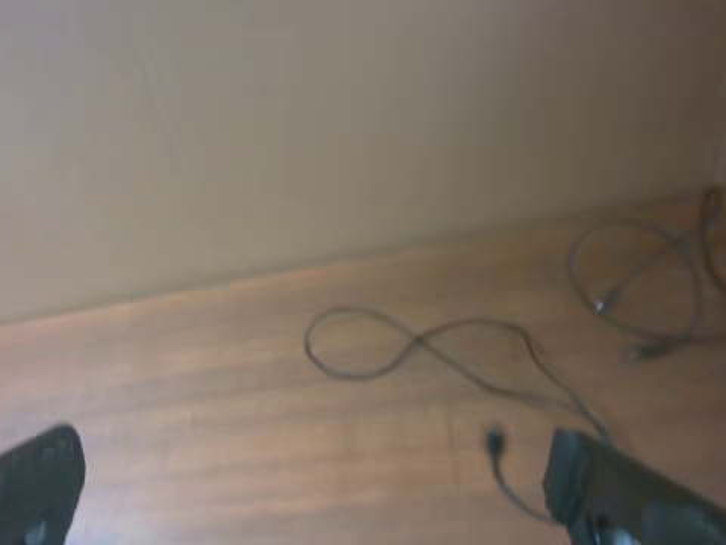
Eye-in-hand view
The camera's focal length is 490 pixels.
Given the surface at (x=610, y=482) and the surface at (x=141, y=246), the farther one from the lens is the surface at (x=141, y=246).
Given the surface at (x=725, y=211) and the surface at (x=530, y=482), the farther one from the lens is the surface at (x=725, y=211).
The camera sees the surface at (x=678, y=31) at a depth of 61.0 centimetres.
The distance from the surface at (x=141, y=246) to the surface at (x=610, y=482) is 74.5 centimetres.
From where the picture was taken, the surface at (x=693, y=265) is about 63.1 centimetres away.
